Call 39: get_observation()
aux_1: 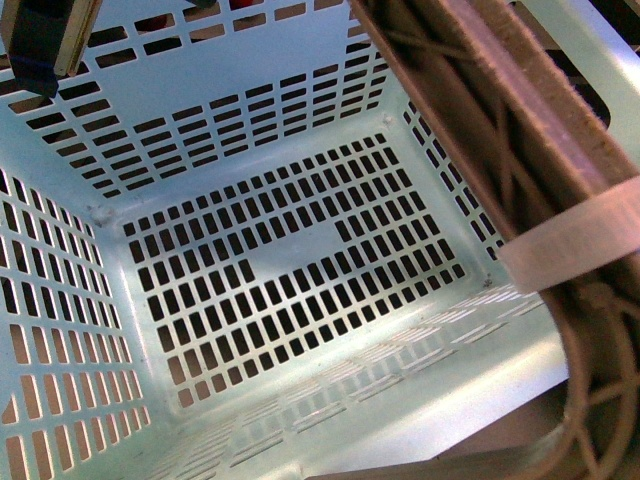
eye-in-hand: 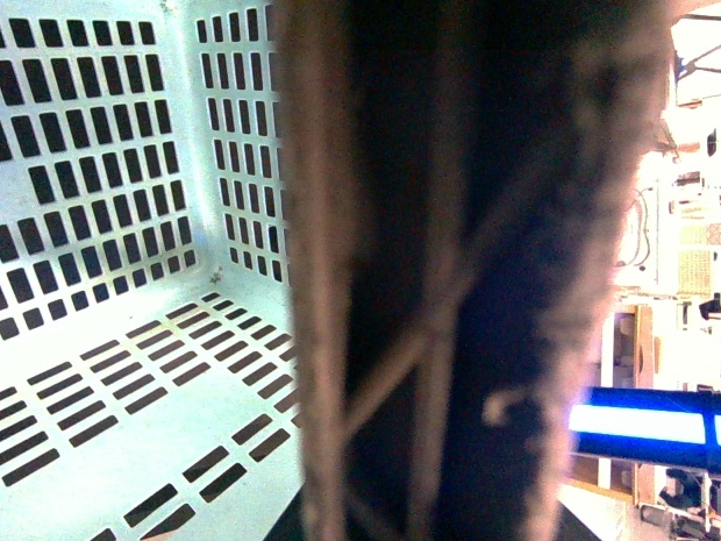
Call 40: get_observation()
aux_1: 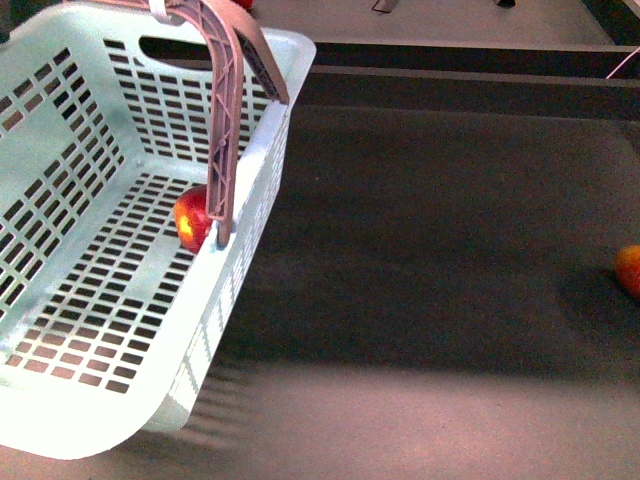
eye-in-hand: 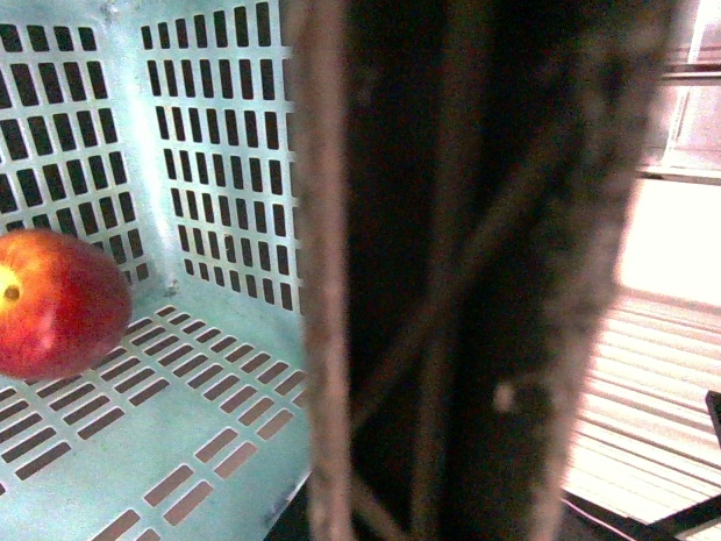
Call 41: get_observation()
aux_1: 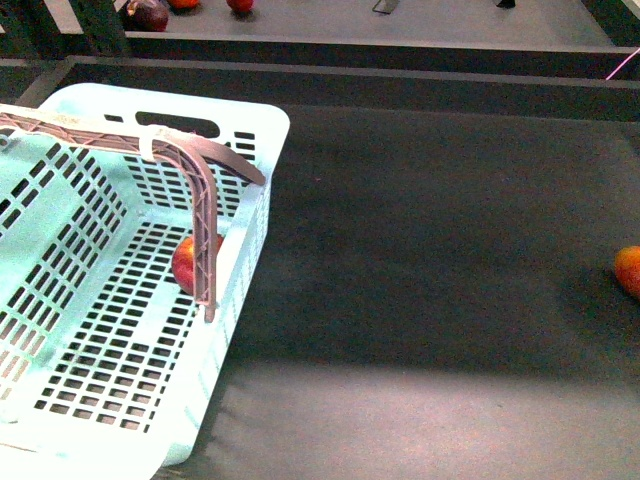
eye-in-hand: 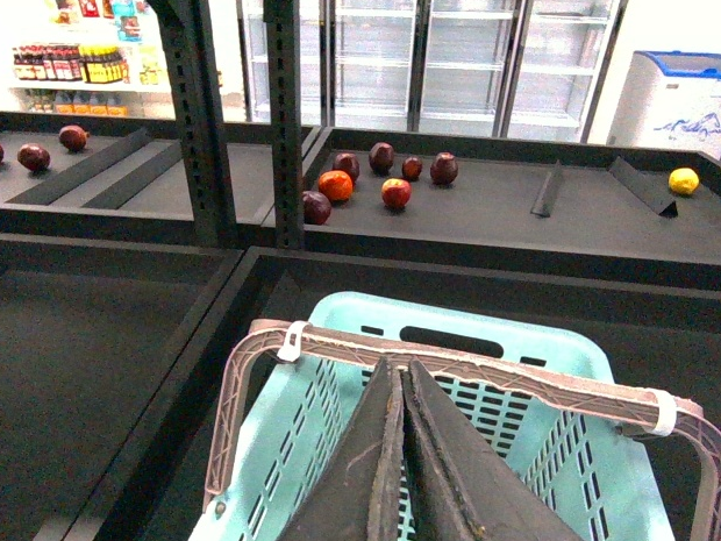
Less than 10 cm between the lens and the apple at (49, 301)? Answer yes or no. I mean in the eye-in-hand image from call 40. no
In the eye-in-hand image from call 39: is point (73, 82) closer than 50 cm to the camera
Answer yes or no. yes
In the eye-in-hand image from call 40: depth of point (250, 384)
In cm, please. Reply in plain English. The estimated depth of point (250, 384) from the camera is 26.1 cm.
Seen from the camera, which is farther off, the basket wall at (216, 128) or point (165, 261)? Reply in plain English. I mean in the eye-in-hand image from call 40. Of the basket wall at (216, 128) and point (165, 261), the one sitting further away is point (165, 261).
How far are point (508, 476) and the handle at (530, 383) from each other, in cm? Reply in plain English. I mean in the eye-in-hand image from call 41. The actual distance between point (508, 476) and the handle at (530, 383) is close to 20.0 cm.
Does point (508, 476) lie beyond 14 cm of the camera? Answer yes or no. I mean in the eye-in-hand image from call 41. no
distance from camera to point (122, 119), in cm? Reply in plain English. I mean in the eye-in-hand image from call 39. Point (122, 119) has a depth from the camera of 26.7 cm.
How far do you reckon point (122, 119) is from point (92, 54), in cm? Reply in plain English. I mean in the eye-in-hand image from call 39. Point (92, 54) lies at a distance from point (122, 119) of about 3.5 cm.
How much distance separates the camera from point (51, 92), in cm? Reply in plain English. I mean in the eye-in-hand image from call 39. Point (51, 92) has a depth from the camera of 24.0 cm.
